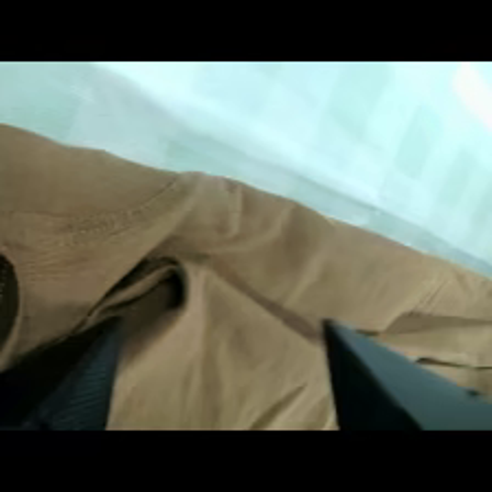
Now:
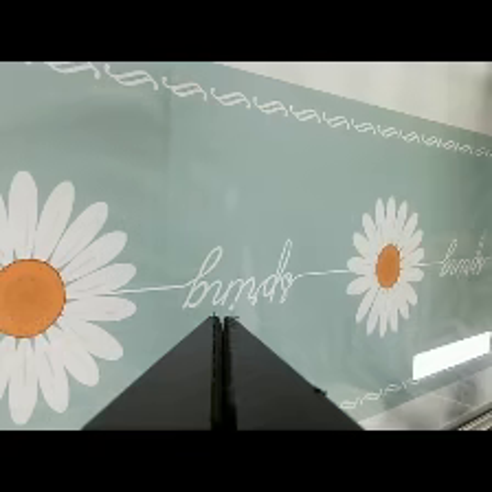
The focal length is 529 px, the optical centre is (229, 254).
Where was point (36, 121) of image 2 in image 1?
out of view
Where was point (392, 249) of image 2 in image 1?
out of view
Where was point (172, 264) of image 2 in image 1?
out of view
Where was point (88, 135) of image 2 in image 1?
out of view
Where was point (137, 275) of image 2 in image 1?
out of view
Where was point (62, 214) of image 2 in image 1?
out of view
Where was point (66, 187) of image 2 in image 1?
out of view
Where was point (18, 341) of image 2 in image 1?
out of view
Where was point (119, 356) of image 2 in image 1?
out of view
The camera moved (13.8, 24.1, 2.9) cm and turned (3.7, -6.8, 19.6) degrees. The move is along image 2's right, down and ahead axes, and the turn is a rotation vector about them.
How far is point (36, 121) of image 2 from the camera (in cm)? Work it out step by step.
In image 1: out of view, so can't triangulate
Depth by eye ≈ 25.1 cm
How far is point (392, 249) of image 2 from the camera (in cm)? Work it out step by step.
In image 1: out of view, so can't triangulate
Depth by eye ≈ 46.3 cm
